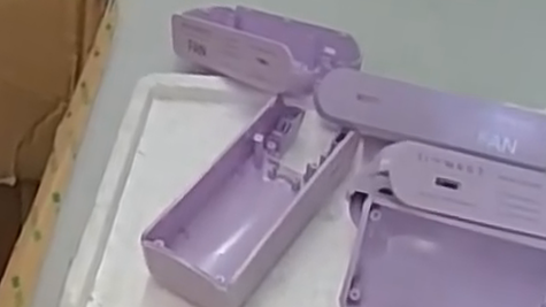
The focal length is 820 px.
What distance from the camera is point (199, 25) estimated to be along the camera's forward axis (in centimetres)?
42.2

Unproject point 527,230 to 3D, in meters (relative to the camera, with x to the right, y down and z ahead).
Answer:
(0.090, 0.027, 0.295)

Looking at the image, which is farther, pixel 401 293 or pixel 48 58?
pixel 48 58

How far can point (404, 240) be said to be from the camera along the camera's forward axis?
31.7 centimetres

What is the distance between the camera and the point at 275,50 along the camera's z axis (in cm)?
38.0

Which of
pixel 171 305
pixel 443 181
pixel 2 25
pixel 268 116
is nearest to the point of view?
pixel 443 181

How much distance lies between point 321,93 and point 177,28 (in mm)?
106

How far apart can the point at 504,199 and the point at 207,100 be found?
173mm

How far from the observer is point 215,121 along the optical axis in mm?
409

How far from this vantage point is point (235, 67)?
402 millimetres

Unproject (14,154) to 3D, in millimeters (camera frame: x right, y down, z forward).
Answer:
(-177, 1, 561)

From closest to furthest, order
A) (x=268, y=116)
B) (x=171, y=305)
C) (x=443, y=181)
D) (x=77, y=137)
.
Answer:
(x=443, y=181)
(x=171, y=305)
(x=268, y=116)
(x=77, y=137)

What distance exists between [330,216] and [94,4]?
0.257 m

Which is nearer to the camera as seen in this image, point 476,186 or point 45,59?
point 476,186

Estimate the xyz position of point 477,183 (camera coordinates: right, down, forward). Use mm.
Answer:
(74, 11, 299)

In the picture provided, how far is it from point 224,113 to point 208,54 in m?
0.033

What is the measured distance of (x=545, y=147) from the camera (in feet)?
1.157

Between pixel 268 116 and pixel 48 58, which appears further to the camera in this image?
pixel 48 58

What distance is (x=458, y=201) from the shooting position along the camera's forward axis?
0.960ft

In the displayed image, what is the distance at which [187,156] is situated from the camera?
1.284ft

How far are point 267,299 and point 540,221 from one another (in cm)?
11.3

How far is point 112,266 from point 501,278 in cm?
16.1

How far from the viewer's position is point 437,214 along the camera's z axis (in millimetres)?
292
